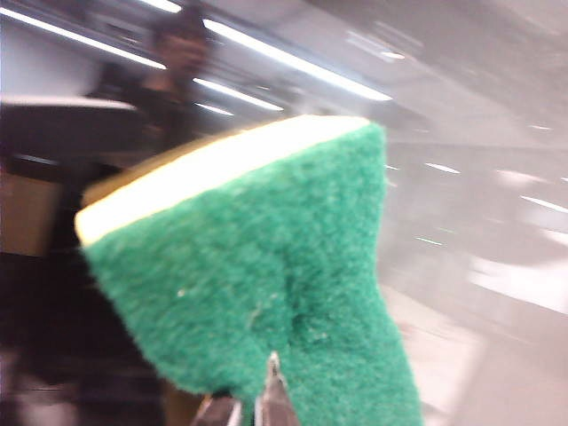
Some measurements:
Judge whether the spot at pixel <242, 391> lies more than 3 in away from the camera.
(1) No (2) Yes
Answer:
2
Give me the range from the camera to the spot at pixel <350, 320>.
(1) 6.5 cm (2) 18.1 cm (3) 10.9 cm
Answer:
3
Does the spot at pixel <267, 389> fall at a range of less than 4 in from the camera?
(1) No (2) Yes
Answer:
2
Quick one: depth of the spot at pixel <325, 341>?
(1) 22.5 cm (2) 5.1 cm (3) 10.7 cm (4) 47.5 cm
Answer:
3
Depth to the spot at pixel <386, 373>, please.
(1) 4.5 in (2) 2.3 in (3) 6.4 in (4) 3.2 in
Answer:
1
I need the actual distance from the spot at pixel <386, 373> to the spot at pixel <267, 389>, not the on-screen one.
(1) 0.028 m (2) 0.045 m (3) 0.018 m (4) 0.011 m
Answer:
2
